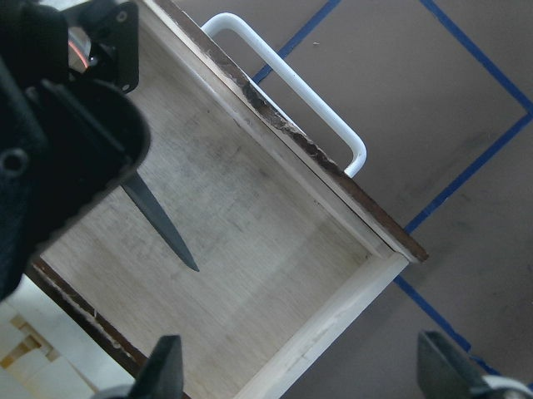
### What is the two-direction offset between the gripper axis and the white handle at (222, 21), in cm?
4.8 cm left, then 18.1 cm up

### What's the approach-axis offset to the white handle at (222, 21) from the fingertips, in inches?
6.1 in

